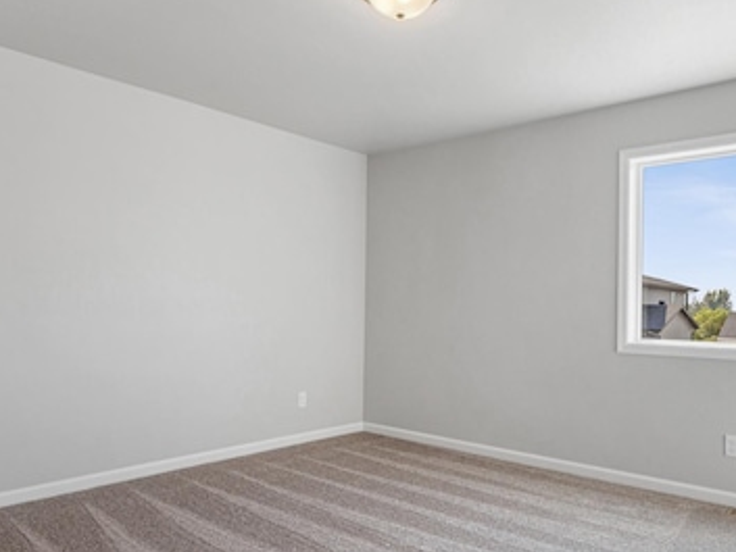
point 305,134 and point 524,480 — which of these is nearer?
point 524,480

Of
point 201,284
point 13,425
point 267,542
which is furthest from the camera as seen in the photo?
point 201,284

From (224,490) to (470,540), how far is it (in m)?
1.63

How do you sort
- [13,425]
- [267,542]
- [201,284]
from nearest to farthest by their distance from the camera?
[267,542]
[13,425]
[201,284]

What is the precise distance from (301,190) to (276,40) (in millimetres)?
1925

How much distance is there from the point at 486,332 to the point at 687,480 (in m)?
1.75

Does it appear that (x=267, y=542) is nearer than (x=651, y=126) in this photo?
Yes

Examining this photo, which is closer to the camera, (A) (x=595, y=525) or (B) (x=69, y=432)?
(A) (x=595, y=525)

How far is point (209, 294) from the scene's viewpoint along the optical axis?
4.56 meters

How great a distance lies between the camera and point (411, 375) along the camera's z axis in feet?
17.3

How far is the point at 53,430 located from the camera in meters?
3.71

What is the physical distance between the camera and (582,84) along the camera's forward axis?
12.6 ft

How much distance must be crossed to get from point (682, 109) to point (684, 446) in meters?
2.15

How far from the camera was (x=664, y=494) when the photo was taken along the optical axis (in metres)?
3.74

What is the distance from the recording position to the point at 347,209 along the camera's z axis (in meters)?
5.60

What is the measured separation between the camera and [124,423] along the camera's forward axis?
4.04 metres

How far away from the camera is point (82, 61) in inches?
148

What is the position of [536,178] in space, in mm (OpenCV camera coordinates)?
(1271, -724, 4556)

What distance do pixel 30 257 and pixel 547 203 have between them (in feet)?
11.3

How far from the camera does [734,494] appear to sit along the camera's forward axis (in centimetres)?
349

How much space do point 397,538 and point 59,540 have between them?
1661 millimetres

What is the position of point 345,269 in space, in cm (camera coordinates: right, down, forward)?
(-20, -5, 557)

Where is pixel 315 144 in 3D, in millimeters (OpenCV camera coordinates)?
(-439, -1120, 5359)
